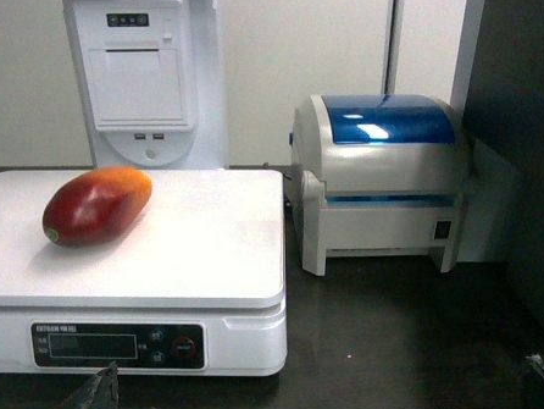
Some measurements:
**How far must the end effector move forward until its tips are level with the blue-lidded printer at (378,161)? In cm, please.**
It's 40.2 centimeters.

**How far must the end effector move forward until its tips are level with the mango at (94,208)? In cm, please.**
It's 29.2 centimeters.

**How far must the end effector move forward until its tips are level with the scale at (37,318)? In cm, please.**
It's 22.1 centimeters.

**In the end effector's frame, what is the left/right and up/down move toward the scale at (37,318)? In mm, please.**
Aligning the claw with the scale at (37,318) in the gripper's own frame takes 185 millimeters left and 145 millimeters down.

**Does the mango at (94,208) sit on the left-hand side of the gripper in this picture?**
yep

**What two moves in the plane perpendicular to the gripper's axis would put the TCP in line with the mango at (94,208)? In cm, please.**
Move the gripper 15.4 centimeters left and 8.7 centimeters down.

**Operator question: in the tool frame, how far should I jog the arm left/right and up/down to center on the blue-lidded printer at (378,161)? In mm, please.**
Move 94 millimeters right and 82 millimeters down.

